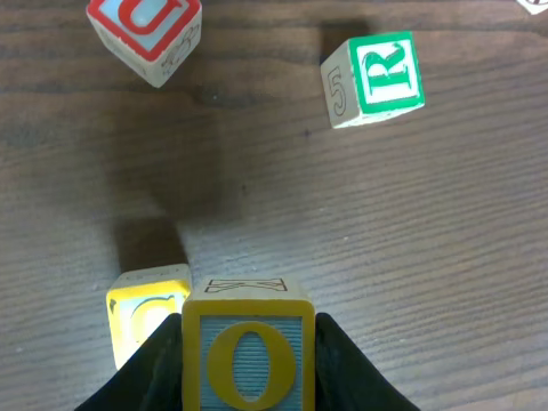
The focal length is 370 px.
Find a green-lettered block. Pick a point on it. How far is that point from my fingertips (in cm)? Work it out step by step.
Where the fingertips would meet: at (237, 337), depth ≈ 9.5 cm
Green-lettered block: at (371, 75), depth ≈ 14.2 cm
Ahead = object depth − fingertip depth = 14.2 − 9.5 = 4.7 cm
Right of the fingertips ≈ 5.1 cm
Down from the fingertips ≈ -8.4 cm
Distance = √(ahead² + right² + down²) = √(4.7² + 5.1² + (-8.4)²) = 10.9 cm
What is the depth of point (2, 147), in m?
0.15
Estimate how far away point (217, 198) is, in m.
0.17
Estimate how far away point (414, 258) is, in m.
0.18
